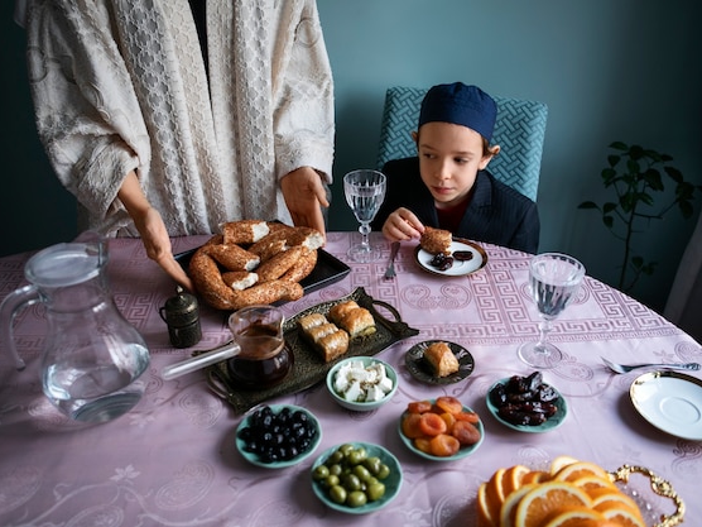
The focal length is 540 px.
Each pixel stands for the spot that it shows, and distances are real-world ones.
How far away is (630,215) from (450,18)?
45.9 inches

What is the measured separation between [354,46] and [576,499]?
182 cm

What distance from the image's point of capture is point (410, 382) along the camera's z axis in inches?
41.5

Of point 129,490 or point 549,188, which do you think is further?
point 549,188

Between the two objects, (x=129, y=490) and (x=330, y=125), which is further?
(x=330, y=125)

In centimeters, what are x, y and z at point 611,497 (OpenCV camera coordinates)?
(35, 31, 72)

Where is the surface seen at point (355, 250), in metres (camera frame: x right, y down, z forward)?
(0.01, -0.04, 1.52)

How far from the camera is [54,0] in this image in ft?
4.12

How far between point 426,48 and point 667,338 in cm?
141

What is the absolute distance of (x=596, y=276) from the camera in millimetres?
2574

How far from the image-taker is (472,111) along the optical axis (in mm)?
1519

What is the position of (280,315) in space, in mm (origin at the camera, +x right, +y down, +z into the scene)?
(-138, 102, 1055)

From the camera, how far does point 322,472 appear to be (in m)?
0.83

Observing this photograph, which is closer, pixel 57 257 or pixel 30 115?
pixel 57 257

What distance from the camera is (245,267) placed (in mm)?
1344

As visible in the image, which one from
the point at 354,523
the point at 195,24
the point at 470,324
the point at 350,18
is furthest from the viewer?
the point at 350,18

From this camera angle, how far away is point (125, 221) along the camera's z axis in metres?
1.49

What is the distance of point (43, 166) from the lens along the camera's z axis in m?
2.23

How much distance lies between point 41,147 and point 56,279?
1.62 meters

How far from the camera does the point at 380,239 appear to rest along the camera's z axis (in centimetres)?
159

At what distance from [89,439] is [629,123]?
2.22m

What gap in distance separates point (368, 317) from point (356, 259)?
318 millimetres

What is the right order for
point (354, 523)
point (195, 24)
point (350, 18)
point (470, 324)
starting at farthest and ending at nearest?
1. point (350, 18)
2. point (195, 24)
3. point (470, 324)
4. point (354, 523)
